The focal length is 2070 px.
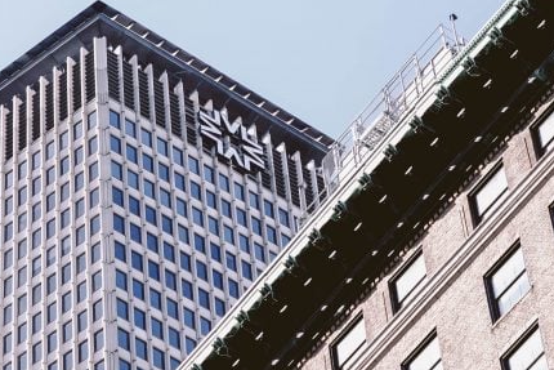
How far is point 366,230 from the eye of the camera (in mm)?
67956

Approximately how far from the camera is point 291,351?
2733 inches

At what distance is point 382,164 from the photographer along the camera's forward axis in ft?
219

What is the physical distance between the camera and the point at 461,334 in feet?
201

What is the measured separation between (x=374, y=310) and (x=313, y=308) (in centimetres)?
303

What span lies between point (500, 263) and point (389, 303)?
574 cm

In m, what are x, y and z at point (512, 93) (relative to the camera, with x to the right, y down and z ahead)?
(7.33, -2.86, 64.94)

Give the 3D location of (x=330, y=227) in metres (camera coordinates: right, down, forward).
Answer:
(1.74, 1.39, 67.97)

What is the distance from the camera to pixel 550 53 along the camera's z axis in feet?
211

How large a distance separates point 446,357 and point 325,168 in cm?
1890

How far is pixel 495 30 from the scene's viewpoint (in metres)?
64.9

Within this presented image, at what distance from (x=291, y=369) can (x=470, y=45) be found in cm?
1248

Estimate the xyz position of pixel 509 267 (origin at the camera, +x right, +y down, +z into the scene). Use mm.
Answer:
(6784, 2402, 60985)

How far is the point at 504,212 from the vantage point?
62.3 m

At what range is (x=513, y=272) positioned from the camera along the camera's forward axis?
60679 mm

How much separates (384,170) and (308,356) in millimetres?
6829

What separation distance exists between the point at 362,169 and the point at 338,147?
8.15 meters

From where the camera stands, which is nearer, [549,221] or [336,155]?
[549,221]

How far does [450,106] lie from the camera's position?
2589 inches
